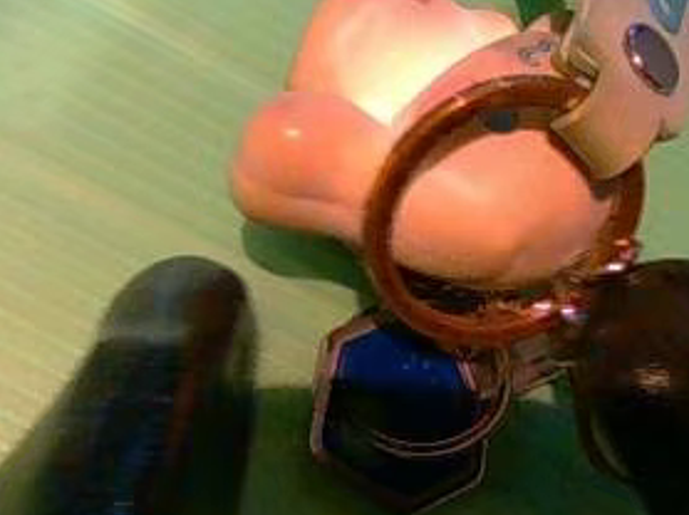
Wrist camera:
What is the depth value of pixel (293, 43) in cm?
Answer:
12.2 centimetres
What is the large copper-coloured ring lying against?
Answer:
A rounded pink-orange object
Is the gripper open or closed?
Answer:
Open
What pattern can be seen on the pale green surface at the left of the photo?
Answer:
Fine, wood-like streaks
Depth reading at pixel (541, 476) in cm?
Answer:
10.7 centimetres
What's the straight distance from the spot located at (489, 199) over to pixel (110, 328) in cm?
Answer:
3.7 centimetres
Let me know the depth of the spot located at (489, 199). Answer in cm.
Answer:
9.4 centimetres
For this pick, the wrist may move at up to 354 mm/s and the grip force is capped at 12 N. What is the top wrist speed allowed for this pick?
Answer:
The wrist may move at up to 354 mm/s.
